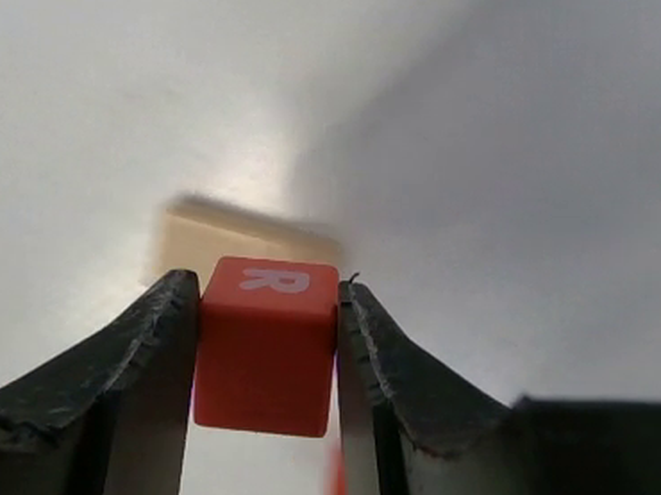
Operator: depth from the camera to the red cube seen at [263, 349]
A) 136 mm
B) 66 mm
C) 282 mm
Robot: A
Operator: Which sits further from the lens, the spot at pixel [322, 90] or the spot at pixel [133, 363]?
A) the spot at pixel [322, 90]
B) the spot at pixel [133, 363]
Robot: A
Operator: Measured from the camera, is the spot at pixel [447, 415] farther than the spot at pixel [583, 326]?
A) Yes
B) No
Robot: B
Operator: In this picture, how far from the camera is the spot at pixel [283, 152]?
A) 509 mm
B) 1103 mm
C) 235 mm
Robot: C
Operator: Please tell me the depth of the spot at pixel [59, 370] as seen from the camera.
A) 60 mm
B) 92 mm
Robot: B
